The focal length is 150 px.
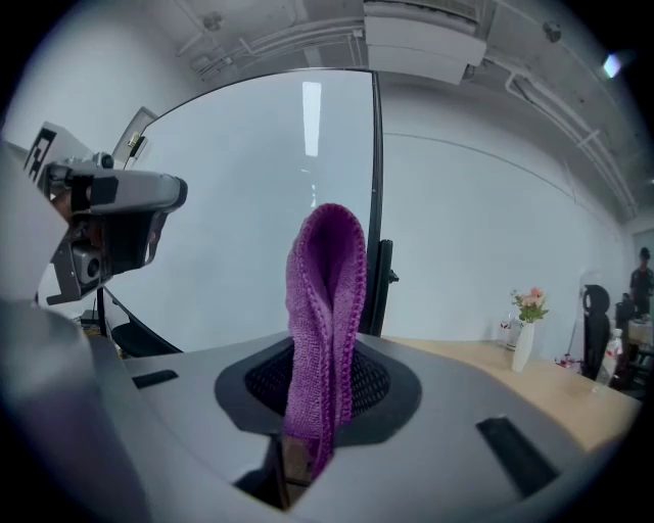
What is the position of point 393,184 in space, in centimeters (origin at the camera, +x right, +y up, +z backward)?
(49.6, 49.3, -96.7)

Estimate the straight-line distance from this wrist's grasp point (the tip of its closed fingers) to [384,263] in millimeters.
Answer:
174

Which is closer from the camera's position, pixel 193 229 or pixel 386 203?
pixel 193 229

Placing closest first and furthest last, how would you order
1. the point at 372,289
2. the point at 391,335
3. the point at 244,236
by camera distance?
the point at 372,289, the point at 244,236, the point at 391,335

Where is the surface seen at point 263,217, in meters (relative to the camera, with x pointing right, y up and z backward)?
(-0.122, 0.078, -0.300)

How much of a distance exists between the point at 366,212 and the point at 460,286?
3.286 feet

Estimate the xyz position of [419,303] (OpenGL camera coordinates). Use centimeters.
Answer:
(60.6, -30.7, -85.2)

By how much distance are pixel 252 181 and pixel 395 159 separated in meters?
1.105

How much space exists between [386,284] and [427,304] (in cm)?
86.1

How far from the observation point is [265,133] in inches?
12.64

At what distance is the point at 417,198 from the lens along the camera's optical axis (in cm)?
91.9

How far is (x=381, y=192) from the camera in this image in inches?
10.28

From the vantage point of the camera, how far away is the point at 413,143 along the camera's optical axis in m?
0.950

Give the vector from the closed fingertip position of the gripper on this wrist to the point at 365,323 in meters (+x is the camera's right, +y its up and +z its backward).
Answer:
(0.079, -0.062, -0.137)

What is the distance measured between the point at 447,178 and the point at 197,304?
1490 millimetres

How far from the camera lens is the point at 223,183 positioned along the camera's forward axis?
1.045 ft

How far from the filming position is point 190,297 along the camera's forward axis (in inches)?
12.17

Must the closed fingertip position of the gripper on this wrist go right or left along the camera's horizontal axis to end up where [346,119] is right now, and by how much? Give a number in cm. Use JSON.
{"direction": "right", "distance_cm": 6.5}

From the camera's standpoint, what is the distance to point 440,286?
2.714 ft

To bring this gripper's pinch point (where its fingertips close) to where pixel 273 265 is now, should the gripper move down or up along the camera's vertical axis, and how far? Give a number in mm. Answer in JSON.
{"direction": "up", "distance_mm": 34}

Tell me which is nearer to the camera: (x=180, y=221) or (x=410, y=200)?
(x=180, y=221)

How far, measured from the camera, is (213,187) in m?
0.320

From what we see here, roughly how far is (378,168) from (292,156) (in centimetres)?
18.4

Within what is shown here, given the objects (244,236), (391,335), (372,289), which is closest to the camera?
(372,289)

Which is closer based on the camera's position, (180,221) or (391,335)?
(180,221)

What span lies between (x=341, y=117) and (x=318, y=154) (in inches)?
5.03

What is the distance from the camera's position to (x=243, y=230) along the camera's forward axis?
0.303m
